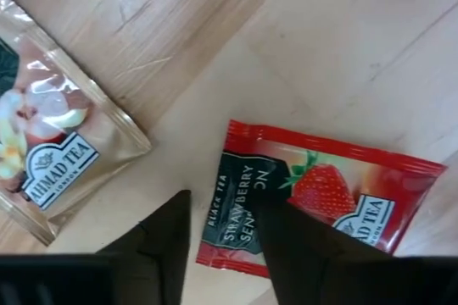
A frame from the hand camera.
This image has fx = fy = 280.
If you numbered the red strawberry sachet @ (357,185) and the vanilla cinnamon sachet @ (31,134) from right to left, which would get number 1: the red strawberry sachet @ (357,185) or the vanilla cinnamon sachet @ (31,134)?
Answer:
the red strawberry sachet
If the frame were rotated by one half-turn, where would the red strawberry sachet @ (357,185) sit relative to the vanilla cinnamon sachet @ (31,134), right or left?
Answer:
left
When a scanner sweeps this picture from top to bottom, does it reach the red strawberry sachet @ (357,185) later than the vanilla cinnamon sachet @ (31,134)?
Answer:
yes
